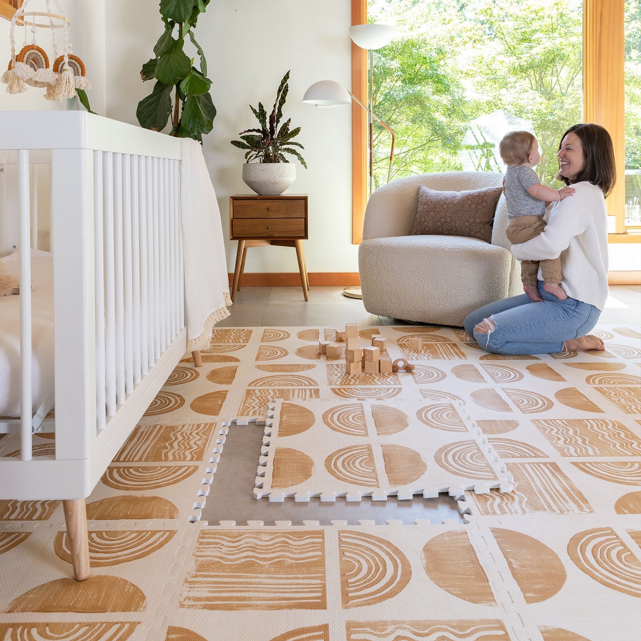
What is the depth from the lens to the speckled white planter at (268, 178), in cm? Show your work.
Edge pixels: (242, 177), (295, 177)
True size across the line of sight ≈ 31.3 cm
Apparent size = 295 - 242 = 53 px
Focal length ≈ 660 px
Depth = focal length · true size / apparent size = 660 · 31.3 / 53 = 389.8 cm
